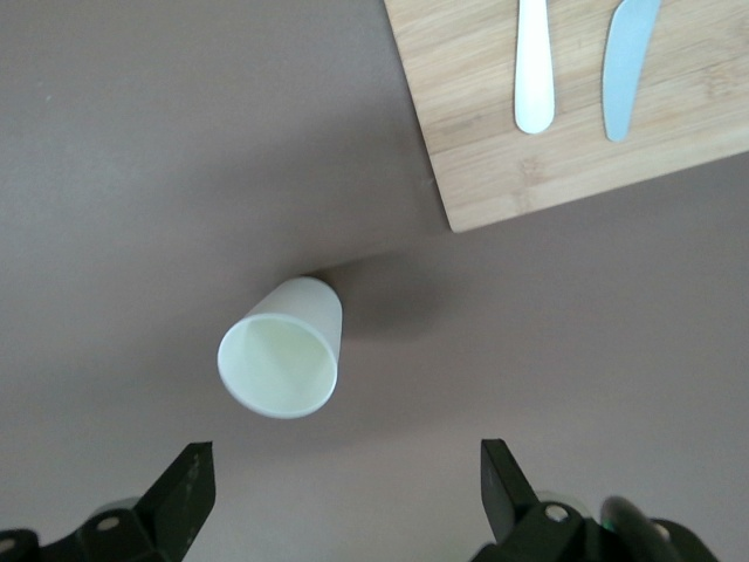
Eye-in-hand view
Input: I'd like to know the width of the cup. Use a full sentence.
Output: The estimated width of the cup is 7.4 cm.
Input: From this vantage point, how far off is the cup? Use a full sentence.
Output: The cup lies at roughly 33.4 cm from the camera.
